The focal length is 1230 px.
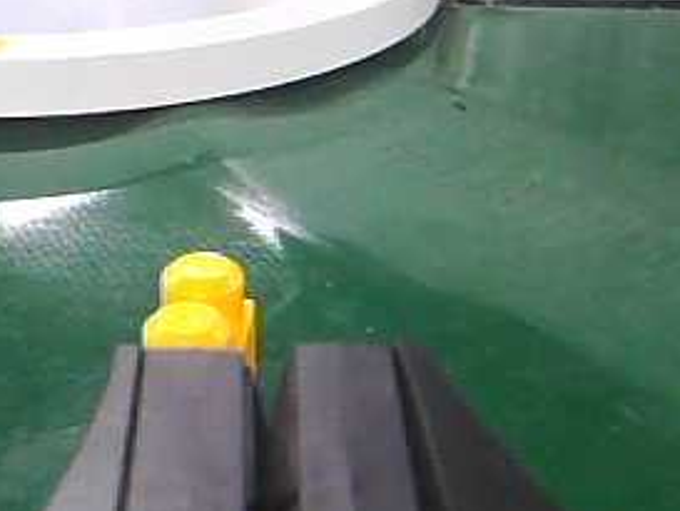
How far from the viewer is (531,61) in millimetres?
753

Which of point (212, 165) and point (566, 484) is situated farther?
point (212, 165)

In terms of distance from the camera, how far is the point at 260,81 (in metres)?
0.670

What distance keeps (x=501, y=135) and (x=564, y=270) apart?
0.146 metres

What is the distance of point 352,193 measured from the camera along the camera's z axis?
57.3cm

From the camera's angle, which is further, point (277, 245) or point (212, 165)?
point (212, 165)

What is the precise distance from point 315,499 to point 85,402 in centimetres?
33.6

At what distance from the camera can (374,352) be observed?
12.0cm

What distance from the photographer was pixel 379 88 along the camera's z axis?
2.289 ft

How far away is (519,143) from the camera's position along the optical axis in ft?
2.083

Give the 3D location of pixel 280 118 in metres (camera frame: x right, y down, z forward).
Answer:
(-0.032, -0.073, 0.653)

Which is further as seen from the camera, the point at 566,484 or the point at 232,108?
the point at 232,108

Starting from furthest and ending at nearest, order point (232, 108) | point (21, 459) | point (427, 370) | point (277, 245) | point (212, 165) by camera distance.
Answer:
point (232, 108)
point (212, 165)
point (277, 245)
point (21, 459)
point (427, 370)

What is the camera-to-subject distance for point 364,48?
0.721 m

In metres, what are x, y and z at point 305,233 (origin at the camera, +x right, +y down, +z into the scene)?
(-0.015, -0.010, 0.536)

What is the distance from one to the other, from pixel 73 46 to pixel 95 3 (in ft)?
1.999

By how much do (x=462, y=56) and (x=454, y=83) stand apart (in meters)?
0.053

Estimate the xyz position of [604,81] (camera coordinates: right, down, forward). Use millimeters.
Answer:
(154, -102, 725)

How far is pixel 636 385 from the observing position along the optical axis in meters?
0.446

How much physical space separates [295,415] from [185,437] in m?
0.010

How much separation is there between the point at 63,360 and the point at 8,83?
218mm

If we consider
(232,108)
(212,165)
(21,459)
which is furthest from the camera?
(232,108)

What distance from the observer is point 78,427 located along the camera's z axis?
411 mm
